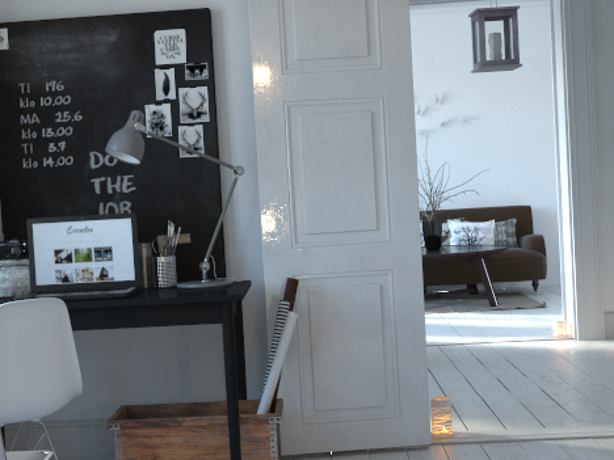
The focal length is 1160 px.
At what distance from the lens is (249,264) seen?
4.98 m

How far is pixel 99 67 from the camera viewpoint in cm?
490

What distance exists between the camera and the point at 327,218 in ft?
15.9

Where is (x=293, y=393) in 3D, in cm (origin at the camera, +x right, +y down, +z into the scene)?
(-6, 68, 484)

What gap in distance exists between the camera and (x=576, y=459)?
4.66 metres

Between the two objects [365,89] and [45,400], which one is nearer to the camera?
[45,400]

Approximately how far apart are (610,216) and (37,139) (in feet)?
14.6

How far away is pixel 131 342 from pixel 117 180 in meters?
0.71

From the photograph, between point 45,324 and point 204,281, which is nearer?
point 45,324

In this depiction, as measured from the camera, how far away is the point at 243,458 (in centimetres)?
440

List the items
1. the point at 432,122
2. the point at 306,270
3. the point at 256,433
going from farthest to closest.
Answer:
the point at 432,122
the point at 306,270
the point at 256,433

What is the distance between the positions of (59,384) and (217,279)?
1084mm

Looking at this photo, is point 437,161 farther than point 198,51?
Yes

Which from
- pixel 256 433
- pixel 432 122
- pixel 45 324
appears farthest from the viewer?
pixel 432 122

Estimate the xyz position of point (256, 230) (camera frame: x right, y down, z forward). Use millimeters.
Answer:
(-218, 0, 4975)

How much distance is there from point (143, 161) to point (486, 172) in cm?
749

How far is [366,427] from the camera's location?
489 cm

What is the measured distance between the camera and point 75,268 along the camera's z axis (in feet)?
15.1

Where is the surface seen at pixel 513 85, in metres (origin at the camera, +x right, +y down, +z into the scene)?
(2.07, -1.45, 11.94)

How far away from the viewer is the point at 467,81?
1194 centimetres

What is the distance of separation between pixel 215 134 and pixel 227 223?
385 mm

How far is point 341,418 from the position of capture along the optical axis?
192 inches

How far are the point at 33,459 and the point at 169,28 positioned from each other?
2.39 m
